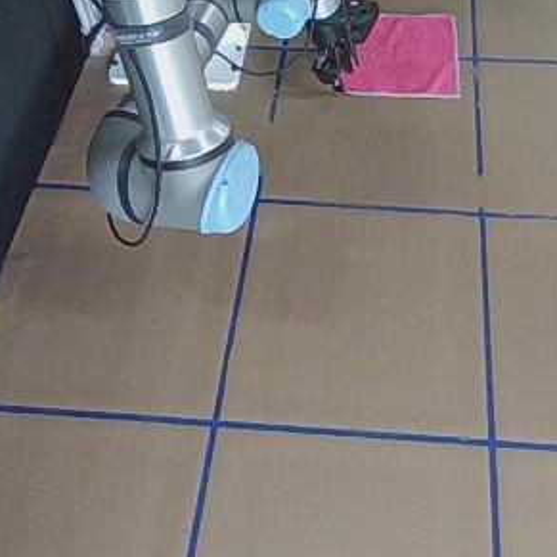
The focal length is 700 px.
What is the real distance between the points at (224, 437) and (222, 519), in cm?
11.3
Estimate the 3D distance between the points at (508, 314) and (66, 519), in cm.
70.6
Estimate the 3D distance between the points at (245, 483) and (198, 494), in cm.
6.6
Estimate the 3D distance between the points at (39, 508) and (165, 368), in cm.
24.7
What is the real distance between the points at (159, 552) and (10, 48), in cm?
94.3
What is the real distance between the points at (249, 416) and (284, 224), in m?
0.342
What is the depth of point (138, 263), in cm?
117.8
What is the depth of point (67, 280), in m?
1.154
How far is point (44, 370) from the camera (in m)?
1.066
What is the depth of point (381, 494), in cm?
96.2
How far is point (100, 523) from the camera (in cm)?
94.2
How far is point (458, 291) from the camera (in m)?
1.147
